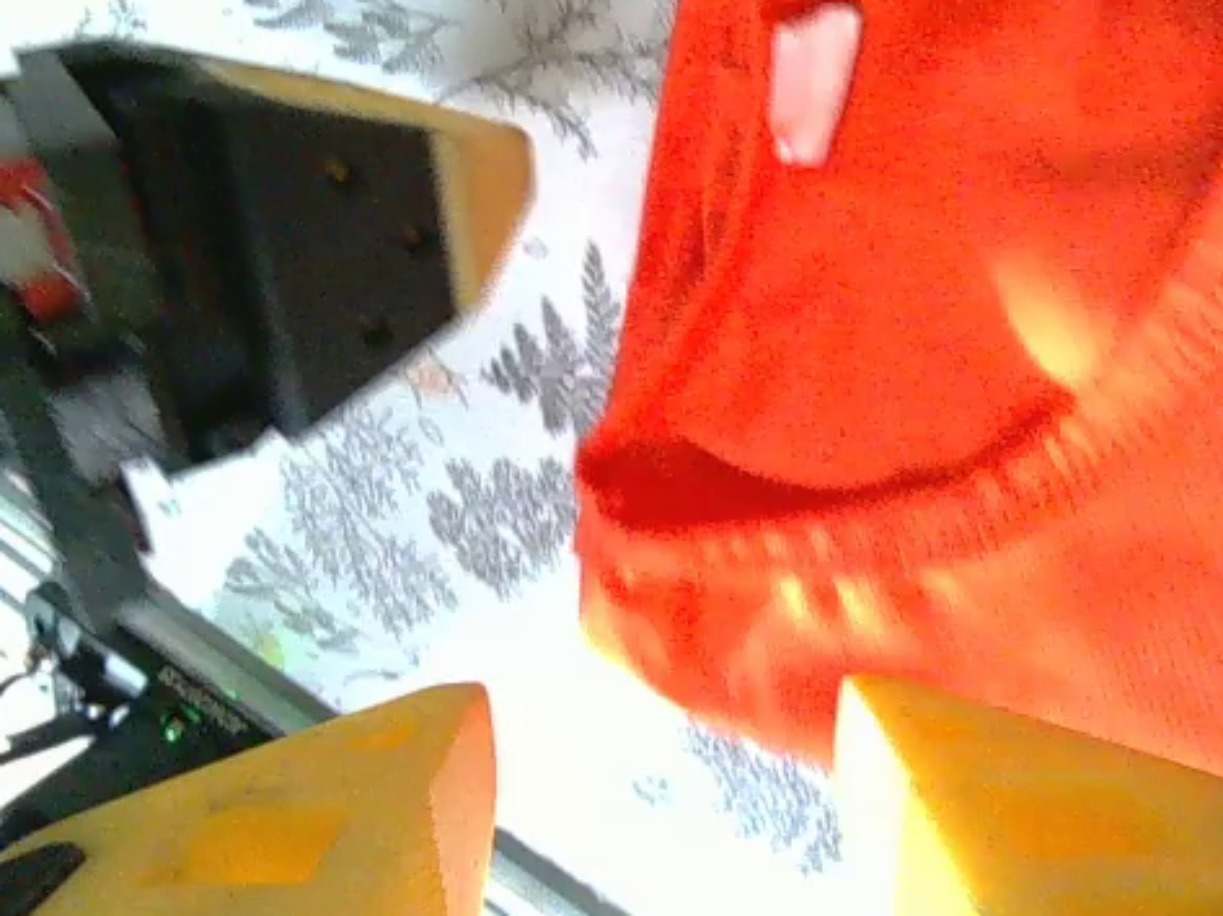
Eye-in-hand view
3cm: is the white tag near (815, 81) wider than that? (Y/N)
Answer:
N
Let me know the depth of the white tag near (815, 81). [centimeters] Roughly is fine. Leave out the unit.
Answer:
18
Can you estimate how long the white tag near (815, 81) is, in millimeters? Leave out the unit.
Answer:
28
